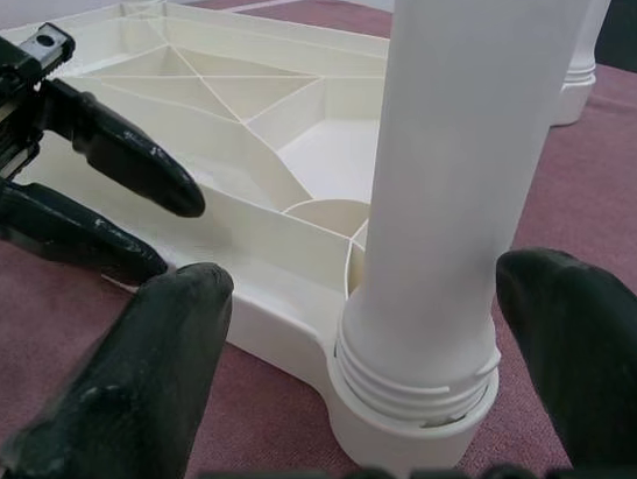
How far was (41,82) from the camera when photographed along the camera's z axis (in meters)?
0.195

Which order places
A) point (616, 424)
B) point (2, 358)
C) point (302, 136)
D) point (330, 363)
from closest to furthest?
point (616, 424) < point (330, 363) < point (2, 358) < point (302, 136)

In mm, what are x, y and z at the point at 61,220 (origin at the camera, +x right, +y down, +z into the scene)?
(-92, -7, 168)

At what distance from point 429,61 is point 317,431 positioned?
13.0cm

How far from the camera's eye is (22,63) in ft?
0.573

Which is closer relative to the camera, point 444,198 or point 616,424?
point 616,424

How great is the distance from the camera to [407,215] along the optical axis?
3.94 inches

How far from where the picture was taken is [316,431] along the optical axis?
0.544 ft

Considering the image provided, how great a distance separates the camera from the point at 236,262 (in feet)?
0.683

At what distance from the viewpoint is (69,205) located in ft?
0.574

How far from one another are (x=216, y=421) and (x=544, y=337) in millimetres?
127

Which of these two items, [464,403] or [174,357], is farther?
[464,403]

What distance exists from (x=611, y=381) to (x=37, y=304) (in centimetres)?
23.8

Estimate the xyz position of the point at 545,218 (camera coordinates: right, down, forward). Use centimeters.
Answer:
(13.8, -1.3, 28.2)

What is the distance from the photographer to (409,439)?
0.123 metres

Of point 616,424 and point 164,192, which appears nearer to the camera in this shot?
point 616,424

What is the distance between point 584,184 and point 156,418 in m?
0.335

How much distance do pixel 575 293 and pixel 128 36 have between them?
482mm

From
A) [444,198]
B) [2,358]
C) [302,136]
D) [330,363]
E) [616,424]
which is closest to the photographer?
[616,424]

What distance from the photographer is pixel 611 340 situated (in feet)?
0.219

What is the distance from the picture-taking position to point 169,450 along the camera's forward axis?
69 mm

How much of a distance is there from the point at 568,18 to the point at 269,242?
14.3 centimetres

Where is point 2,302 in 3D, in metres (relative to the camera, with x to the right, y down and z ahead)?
(-0.151, 0.030, 0.226)
